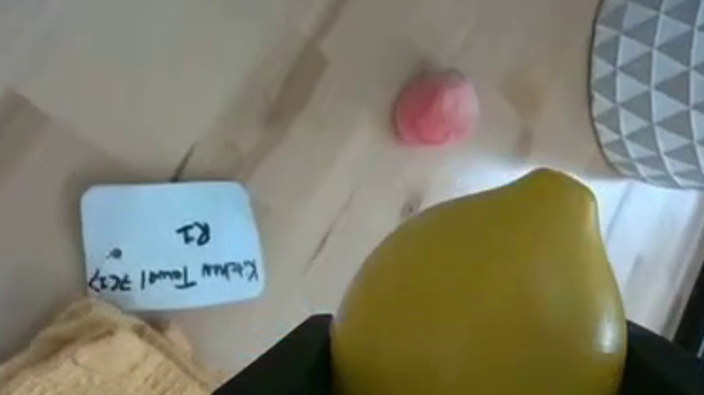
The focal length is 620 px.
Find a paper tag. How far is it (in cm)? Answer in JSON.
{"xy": [169, 232], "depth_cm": 16.5}
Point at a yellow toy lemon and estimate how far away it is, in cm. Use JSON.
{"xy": [482, 327], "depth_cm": 8.1}
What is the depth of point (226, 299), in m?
0.176
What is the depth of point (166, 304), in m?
0.168
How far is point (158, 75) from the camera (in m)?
0.163
